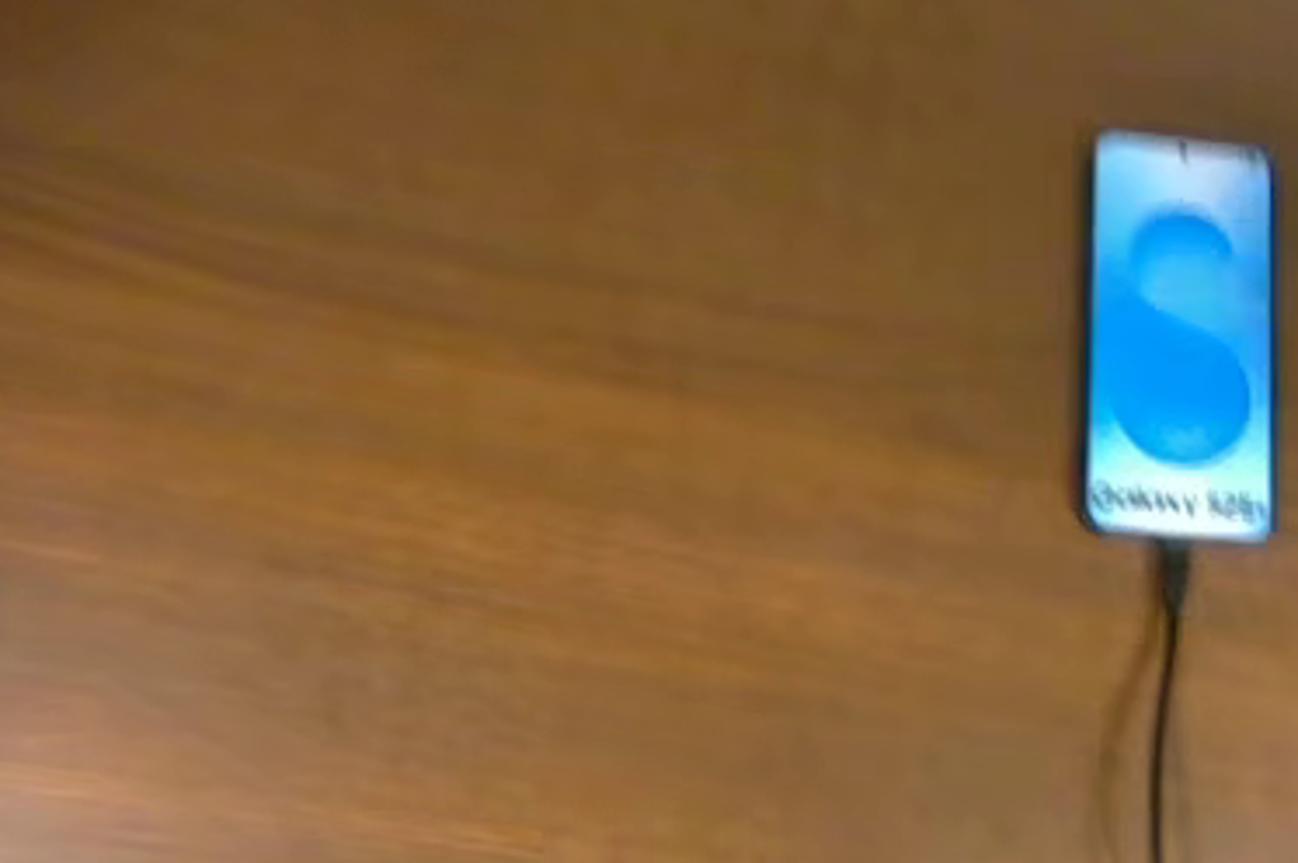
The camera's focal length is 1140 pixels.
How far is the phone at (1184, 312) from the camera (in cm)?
45.5
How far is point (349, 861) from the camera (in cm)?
37.9
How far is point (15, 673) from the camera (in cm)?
37.3
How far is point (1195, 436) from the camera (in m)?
0.429
